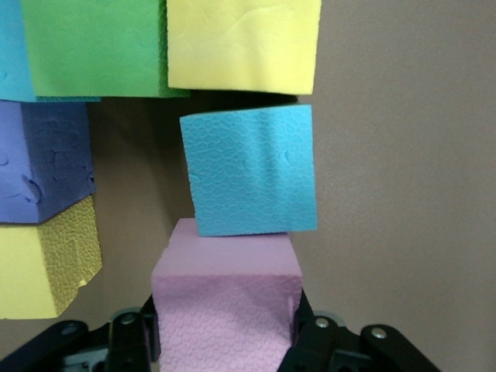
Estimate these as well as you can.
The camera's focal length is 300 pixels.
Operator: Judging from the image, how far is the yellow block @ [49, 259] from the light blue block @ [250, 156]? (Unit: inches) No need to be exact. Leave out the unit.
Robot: 5
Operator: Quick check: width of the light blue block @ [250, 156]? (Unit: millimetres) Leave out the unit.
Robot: 59
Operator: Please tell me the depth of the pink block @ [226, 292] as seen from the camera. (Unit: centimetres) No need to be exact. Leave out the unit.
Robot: 12
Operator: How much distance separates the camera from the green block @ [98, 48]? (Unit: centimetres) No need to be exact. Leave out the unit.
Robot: 13
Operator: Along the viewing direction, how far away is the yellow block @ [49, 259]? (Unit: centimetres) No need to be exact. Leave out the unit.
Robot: 17
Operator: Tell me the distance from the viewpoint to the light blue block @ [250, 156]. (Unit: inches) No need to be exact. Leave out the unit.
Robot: 5
